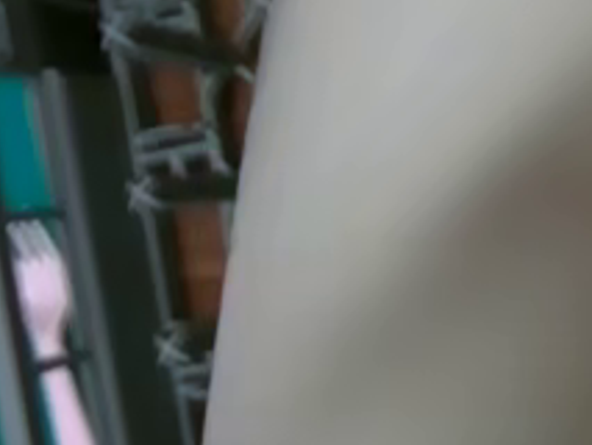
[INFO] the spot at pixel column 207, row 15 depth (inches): 15
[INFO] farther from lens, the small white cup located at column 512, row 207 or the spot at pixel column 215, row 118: spot at pixel column 215, row 118
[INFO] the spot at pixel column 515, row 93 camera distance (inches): 3
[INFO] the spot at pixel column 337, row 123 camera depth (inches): 3
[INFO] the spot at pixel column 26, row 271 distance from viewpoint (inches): 17
